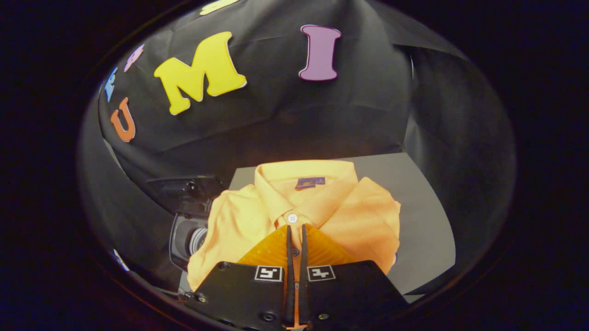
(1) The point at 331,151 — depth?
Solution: 69.5 cm
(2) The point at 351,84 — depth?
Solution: 47.2 cm
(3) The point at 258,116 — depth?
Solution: 53.0 cm
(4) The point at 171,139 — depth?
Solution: 50.8 cm
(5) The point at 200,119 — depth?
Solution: 47.4 cm
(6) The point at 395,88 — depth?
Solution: 40.7 cm
